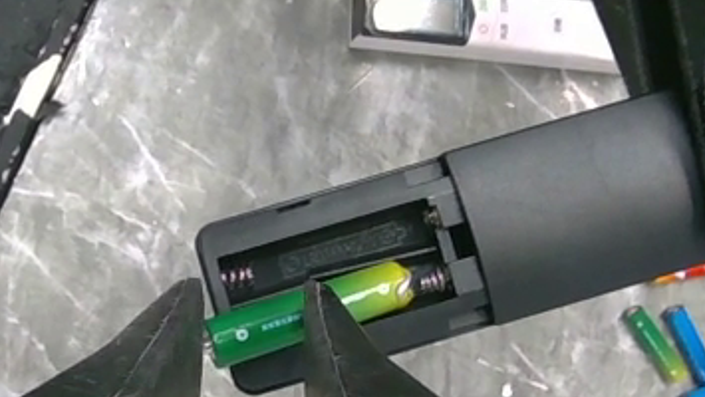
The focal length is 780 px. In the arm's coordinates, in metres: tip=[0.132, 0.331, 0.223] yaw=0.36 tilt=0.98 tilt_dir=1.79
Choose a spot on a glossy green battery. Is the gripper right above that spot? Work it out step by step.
Glossy green battery: pixel (259, 326)
Spot straight below the gripper: (242, 304)
Gap right in the picture ~ 0.004 m
Gap up in the picture ~ -0.005 m
Picture right, in the arm's axes = (cos(yaw), sin(yaw)) = (cos(0.36), sin(0.36)) = (0.936, 0.352)
Picture up, in the arm's axes = (-sin(yaw), cos(yaw)) = (-0.352, 0.936)
Move = gap right * picture right + gap up * picture up = 0.004 * (0.936, 0.352) + (-0.005) * (-0.352, 0.936) = (0.006, -0.003) m
Target = tip + move = (0.132, 0.331) + (0.006, -0.003) = (0.138, 0.328) m
Distance to move = sqrt(0.006**2 + (-0.003)**2) = 0.007 m
Lined up (within 0.02 m)? 0.007 < 0.02, so yes
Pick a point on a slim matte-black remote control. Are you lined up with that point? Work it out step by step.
Slim matte-black remote control: pixel (561, 197)
Spot straight below the gripper: (242, 304)
Gap right in the picture ~ 0.065 m
Gap up in the picture ~ 0.022 m
Picture right, in the arm's axes = (cos(yaw), sin(yaw)) = (cos(0.36), sin(0.36)) = (0.936, 0.352)
Picture up, in the arm's axes = (-sin(yaw), cos(yaw)) = (-0.352, 0.936)
Move = gap right * picture right + gap up * picture up = 0.065 * (0.936, 0.352) + 0.022 * (-0.352, 0.936) = (0.053, 0.043) m
Target = tip + move = (0.132, 0.331) + (0.053, 0.043) = (0.185, 0.374) m
Distance to move = sqrt(0.053**2 + 0.043**2) = 0.068 m
Lined up (within 0.02 m)? 0.068 >= 0.02, so no
